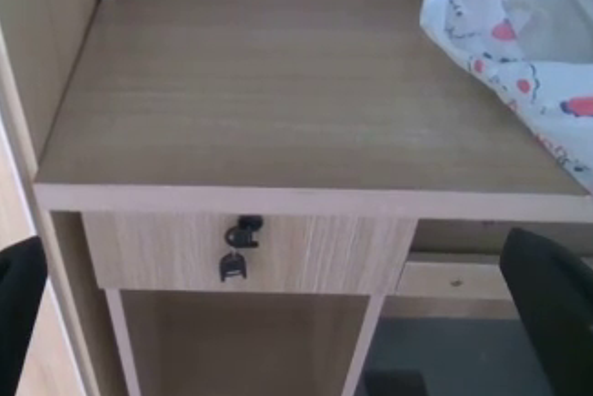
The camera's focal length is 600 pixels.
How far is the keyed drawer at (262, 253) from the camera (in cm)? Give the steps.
Physical span ≈ 29.0 cm
Edge pixels: (91, 250), (403, 256)
Apparent span = √((403 − 91)² + (256 − 250)²) = 312 px
Distance = focal length × physical span ÷ apparent span = 600 × 29.0 ÷ 312 = 55.8 cm
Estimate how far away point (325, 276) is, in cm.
57.3
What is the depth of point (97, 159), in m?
0.50
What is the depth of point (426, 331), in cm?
123.8
